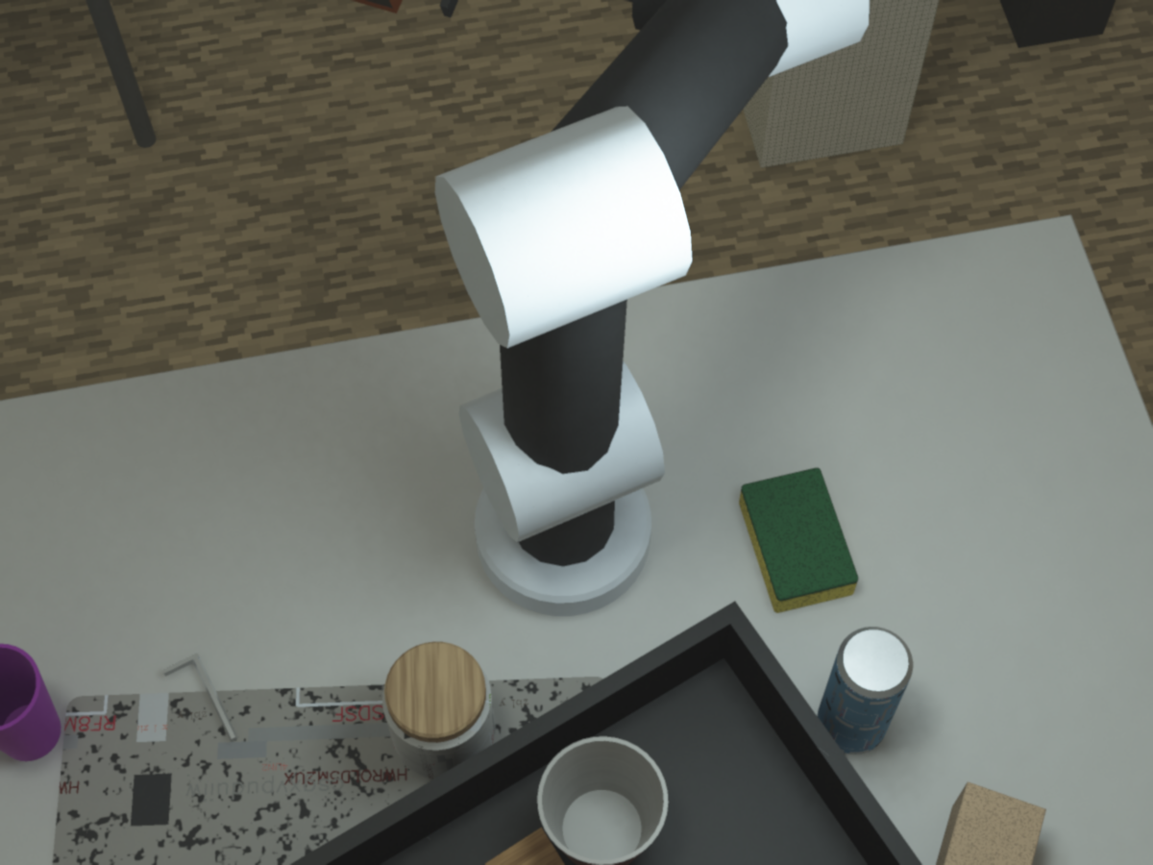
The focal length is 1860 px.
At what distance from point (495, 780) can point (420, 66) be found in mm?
1536

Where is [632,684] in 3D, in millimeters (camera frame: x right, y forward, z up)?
(41, 1353, -183)

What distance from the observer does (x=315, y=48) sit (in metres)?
2.68

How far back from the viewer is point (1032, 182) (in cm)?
257.1

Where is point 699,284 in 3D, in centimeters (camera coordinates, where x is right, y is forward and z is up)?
(10.6, 159.2, 12.7)

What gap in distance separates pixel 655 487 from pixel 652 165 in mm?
508

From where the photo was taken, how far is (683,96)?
1104mm

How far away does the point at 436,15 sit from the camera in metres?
2.71

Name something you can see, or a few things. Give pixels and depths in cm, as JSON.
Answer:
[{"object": "jar", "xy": [438, 707], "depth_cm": 131.6}, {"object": "cup", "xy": [602, 801], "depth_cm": 137.6}]

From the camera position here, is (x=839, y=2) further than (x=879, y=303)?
No

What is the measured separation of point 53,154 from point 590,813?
1583 mm

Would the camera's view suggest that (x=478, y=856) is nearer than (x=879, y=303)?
Yes

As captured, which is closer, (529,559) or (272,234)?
(529,559)

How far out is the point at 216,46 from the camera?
8.813 feet

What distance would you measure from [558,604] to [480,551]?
0.244ft

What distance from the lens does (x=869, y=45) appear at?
93.84 inches

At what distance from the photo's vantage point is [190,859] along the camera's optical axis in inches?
53.72

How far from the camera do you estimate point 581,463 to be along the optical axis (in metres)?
1.28
